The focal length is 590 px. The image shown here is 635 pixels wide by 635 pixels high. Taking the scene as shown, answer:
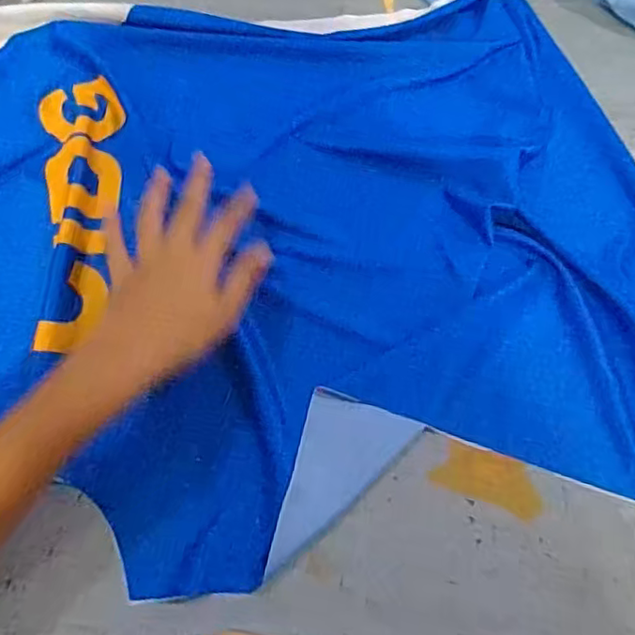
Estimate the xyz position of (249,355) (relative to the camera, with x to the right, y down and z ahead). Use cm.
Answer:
(-4.6, 2.3, 41.0)

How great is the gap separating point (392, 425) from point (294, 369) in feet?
0.239

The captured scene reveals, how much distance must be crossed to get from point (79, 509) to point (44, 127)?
0.979 feet

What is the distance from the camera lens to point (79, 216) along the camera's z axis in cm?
44.4

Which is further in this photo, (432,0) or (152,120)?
(432,0)

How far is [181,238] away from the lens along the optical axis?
38.7cm

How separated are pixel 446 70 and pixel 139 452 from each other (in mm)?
387

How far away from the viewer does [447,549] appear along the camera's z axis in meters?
0.386

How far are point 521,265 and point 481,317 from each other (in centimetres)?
5.0

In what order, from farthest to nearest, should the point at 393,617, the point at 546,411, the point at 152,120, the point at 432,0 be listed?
the point at 432,0 → the point at 152,120 → the point at 546,411 → the point at 393,617

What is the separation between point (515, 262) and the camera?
1.431 feet

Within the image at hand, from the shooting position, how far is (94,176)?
0.455 metres

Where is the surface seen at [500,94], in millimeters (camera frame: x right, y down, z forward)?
(154, -188, 476)

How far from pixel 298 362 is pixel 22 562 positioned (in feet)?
0.659

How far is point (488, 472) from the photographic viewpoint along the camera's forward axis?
39.8cm

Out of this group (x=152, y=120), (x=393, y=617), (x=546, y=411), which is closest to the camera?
(x=393, y=617)

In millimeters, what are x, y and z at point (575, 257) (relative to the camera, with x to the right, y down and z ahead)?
(188, -46, 435)

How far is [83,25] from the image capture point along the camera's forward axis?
494 millimetres

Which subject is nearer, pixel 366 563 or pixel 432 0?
pixel 366 563

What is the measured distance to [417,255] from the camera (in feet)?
1.440

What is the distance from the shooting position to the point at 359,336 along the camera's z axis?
0.424 m

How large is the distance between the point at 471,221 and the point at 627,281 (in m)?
0.117

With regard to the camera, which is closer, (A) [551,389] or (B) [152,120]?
(A) [551,389]
